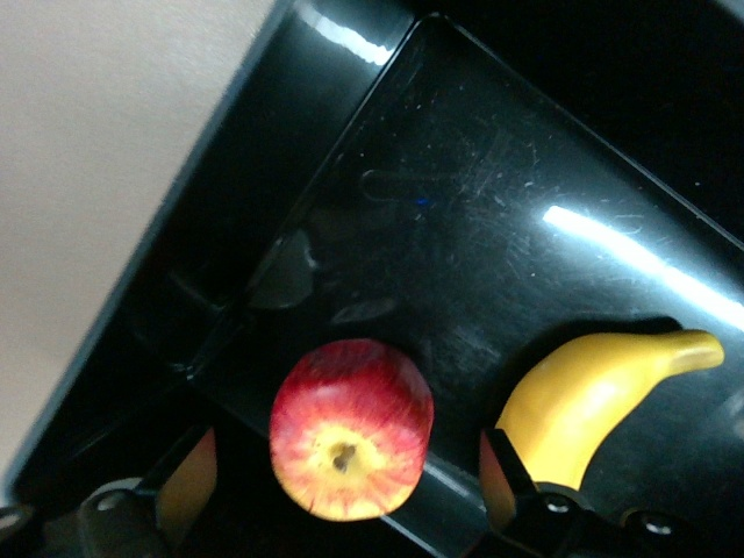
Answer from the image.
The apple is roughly 0.062 meters across.
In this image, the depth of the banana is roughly 0.187 meters.
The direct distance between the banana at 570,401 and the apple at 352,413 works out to 0.092 meters.
